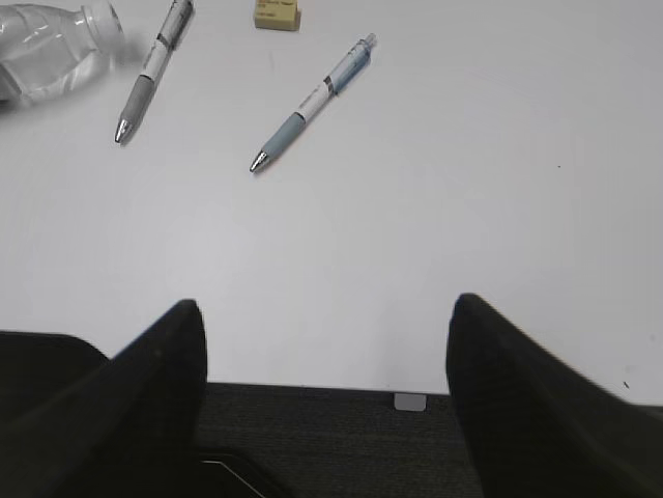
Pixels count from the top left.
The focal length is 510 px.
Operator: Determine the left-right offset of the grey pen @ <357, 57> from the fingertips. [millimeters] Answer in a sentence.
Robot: The horizontal offset in the image from the tool tip to the grey pen @ <357, 57> is 28 mm right.
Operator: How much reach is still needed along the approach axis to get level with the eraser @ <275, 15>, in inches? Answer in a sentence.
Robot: For the fingertips to be even with the eraser @ <275, 15>, the arm must advance 12.9 in.
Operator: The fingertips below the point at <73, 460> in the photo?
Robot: No.
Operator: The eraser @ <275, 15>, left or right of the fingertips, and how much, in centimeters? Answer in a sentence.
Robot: The lateral shift required before the jaws line up with the eraser @ <275, 15> is 3.5 cm left.
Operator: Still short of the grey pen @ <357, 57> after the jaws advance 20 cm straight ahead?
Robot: Yes.
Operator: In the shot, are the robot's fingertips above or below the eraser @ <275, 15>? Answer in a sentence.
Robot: In the shot, the robot's fingertips are below the eraser @ <275, 15>.
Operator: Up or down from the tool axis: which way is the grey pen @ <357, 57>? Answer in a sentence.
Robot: For pointing at the grey pen @ <357, 57>, the required vertical shift in gripper coordinates is up.
